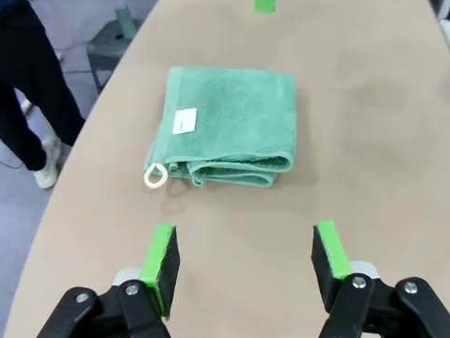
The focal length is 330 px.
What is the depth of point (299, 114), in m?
0.46
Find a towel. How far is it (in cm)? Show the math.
Location: (229, 128)
Edges: (159, 127), (296, 127)
Size in the image = 296 − 159 = 137 px
Real size ≈ 17.6 cm
Distance = focal length × real size / size in the image = 330 × 17.6 / 137 = 42.4 cm
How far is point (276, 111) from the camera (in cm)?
42.4
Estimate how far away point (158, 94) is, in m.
0.49
